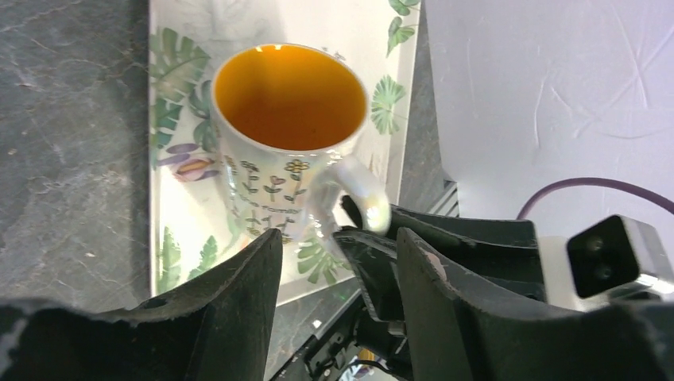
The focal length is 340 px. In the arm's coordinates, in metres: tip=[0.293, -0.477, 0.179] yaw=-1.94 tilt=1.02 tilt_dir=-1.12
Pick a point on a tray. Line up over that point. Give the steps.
Tray: at (202, 29)
Spot straight below the gripper: (178, 187)
Error right in the image ≈ 0.027 m
Error up in the image ≈ 0.113 m
Image right, in the arm's axes = (cos(yaw), sin(yaw)) = (cos(-1.94), sin(-1.94)) = (-0.361, -0.933)
Image up, in the arm's axes = (-sin(yaw), cos(yaw)) = (0.933, -0.361)
Move = error right × image right + error up × image up = 0.027 × (-0.361, -0.933) + 0.113 × (0.933, -0.361) = (0.096, -0.066) m
New position = tip + move = (0.293, -0.477) + (0.096, -0.066) = (0.389, -0.543) m
Length of the move = √(0.096² + (-0.066)²) = 0.116 m
Already lined up (within 0.02 m)? 0.116 ≥ 0.02, so no
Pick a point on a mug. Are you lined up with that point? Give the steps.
Mug: at (288, 97)
Spot straight below the gripper: (178, 187)
Error right in the image ≈ 0.044 m
Error up in the image ≈ 0.063 m
Image right, in the arm's axes = (cos(yaw), sin(yaw)) = (cos(-1.94), sin(-1.94)) = (-0.361, -0.933)
Image up, in the arm's axes = (-sin(yaw), cos(yaw)) = (0.933, -0.361)
Move = error right × image right + error up × image up = 0.044 × (-0.361, -0.933) + 0.063 × (0.933, -0.361) = (0.043, -0.064) m
New position = tip + move = (0.293, -0.477) + (0.043, -0.064) = (0.336, -0.541) m
Length of the move = √(0.043² + (-0.064)²) = 0.077 m
Lined up (within 0.02 m)? 0.077 ≥ 0.02, so no
